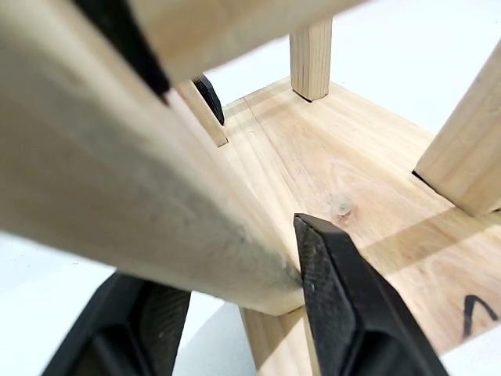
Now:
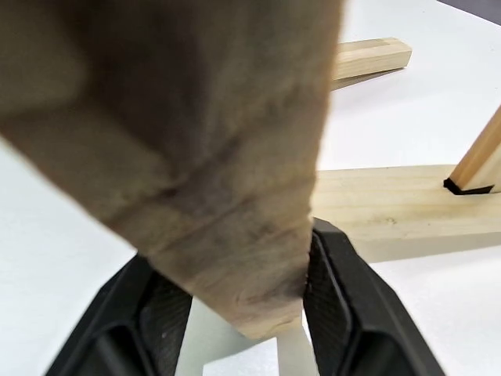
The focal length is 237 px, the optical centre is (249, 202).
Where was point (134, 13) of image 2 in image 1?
out of view
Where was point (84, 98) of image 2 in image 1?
moved
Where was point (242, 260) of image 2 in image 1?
moved
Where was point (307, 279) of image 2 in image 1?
on the gripper
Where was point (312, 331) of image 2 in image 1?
on the gripper
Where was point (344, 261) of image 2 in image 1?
on the gripper
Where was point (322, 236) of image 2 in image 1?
on the gripper
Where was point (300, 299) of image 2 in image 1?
on the gripper
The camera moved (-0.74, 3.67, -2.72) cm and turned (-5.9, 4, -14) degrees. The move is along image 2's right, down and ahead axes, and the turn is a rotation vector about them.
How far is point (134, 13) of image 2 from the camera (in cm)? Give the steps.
In image 1: out of view, so can't triangulate
Depth by eye ≈ 3.2 cm
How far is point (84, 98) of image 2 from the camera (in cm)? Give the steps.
In image 1: it moved, so can't triangulate
Depth by eye ≈ 3.6 cm
